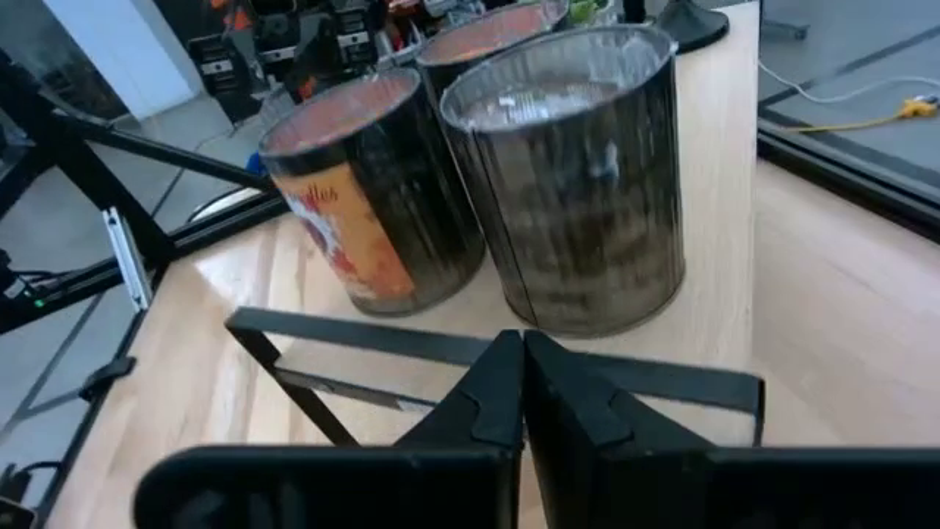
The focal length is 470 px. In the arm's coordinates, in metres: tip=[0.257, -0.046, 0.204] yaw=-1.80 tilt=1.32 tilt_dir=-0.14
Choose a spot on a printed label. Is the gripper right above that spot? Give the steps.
Printed label: at (325, 197)
Spot straight below the gripper: below the picture
Error right in the picture ~ -0.067 m
Error up in the picture ~ 0.088 m
Picture right, in the arm's axes = (cos(yaw), sin(yaw)) = (cos(-1.80), sin(-1.80)) = (-0.227, -0.974)
Picture up, in the arm's axes = (-sin(yaw), cos(yaw)) = (0.974, -0.227)
Move = error right * picture right + error up * picture up = -0.067 * (-0.227, -0.974) + 0.088 * (0.974, -0.227) = (0.101, 0.045) m
New position = tip + move = (0.257, -0.046) + (0.101, 0.045) = (0.358, -0.001) m
Distance to move = sqrt(0.101**2 + 0.045**2) = 0.111 m
Lined up (within 0.02 m)? 0.111 >= 0.02, so no
